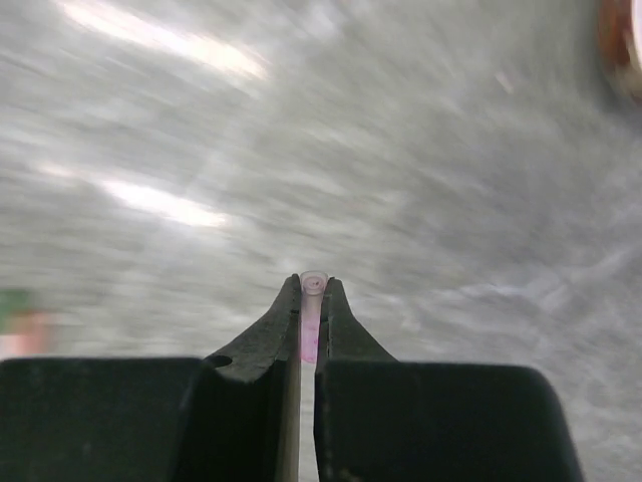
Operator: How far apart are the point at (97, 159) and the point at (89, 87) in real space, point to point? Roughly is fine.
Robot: Just about 0.04 metres.
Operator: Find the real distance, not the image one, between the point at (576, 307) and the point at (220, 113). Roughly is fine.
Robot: Straight line: 0.25 metres.
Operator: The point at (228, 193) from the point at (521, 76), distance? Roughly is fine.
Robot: 0.17 metres
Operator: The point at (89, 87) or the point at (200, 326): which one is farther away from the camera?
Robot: The point at (200, 326) is farther.
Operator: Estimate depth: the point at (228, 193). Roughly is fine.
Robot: It's 0.23 metres away.
